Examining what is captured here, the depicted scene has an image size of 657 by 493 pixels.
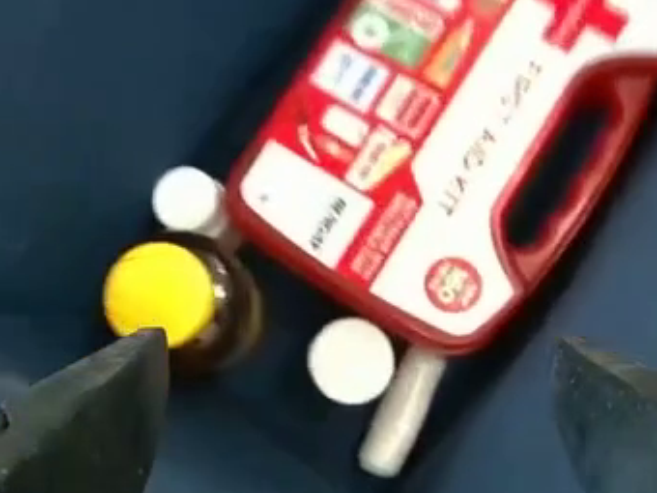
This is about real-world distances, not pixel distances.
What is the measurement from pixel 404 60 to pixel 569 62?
0.086 m

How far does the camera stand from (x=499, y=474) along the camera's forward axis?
0.949 ft

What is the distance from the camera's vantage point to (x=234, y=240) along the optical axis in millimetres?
357

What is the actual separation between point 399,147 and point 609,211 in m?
0.121

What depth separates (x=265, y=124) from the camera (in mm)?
335

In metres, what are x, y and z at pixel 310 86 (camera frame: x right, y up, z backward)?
(-0.010, 0.085, -0.335)

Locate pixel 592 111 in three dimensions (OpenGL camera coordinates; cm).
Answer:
(14.5, 7.5, -35.0)

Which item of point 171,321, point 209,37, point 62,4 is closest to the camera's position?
point 62,4

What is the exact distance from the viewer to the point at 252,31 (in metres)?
0.342

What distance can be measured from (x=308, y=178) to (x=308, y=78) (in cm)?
5.5

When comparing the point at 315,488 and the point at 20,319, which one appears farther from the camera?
the point at 315,488

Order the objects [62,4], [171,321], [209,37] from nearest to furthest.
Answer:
[62,4] → [171,321] → [209,37]

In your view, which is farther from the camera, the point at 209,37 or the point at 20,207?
the point at 209,37

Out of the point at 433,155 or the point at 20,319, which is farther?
the point at 433,155

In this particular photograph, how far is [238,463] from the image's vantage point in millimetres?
297

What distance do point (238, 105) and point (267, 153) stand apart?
0.045 meters

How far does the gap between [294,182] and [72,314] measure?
13.4 centimetres

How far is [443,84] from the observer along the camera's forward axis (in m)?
0.333

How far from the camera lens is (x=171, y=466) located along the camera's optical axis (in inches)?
9.78

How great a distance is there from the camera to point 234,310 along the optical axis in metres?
0.302

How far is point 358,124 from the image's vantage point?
33.1 centimetres

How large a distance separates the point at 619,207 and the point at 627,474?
279 mm

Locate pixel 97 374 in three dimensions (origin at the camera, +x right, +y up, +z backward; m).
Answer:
(-0.032, -0.017, -0.084)
